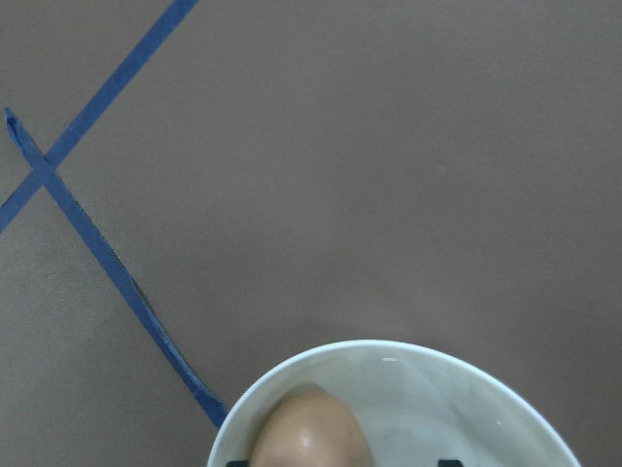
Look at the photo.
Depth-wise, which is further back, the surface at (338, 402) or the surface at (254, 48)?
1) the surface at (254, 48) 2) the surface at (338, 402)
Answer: 1)
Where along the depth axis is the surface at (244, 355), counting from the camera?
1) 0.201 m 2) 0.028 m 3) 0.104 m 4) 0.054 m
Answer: 1)
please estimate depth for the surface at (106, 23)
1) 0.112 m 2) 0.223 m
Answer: 2)
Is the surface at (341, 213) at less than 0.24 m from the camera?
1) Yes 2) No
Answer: 1)
